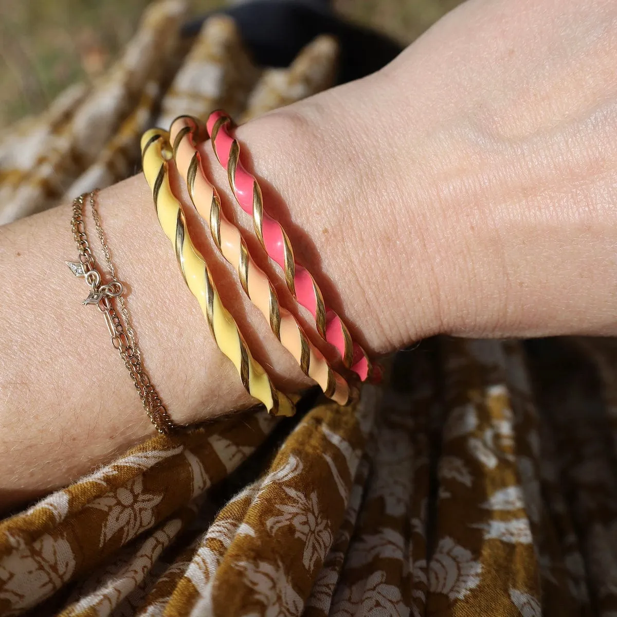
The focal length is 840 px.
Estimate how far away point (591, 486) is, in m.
0.215
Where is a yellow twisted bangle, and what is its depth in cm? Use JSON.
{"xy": [203, 276], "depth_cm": 16.0}
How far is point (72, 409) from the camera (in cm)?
16.2
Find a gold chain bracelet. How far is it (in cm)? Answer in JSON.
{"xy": [110, 312], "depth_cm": 16.4}
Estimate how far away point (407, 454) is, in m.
0.208
